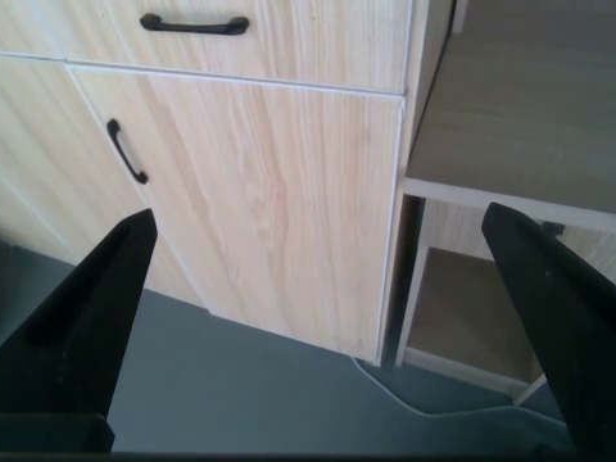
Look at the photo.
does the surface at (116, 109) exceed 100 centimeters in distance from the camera no
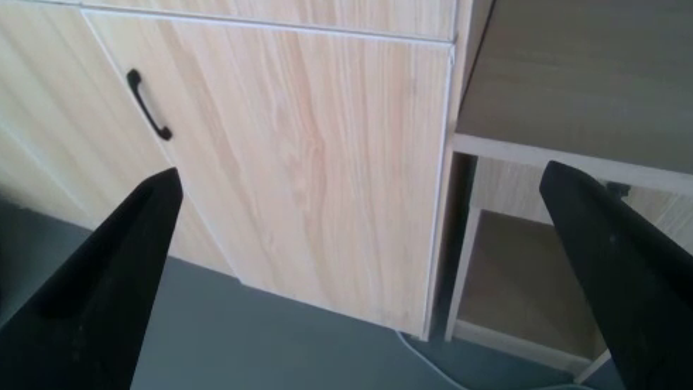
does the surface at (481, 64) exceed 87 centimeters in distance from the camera no
